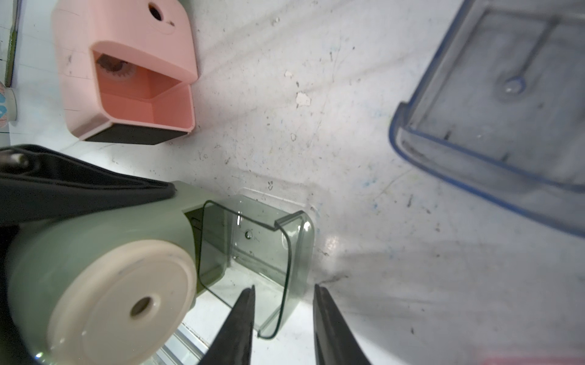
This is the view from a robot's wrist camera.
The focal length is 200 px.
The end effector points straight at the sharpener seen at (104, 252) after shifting 6.7 centimeters to the left and 3.2 centimeters up.
